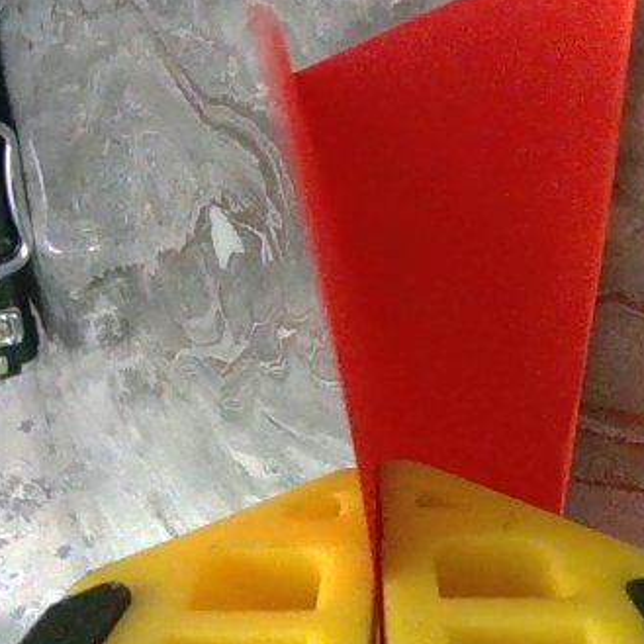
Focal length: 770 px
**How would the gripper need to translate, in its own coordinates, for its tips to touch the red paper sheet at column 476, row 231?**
Right: 15 mm, up: 21 mm, forward: 32 mm.

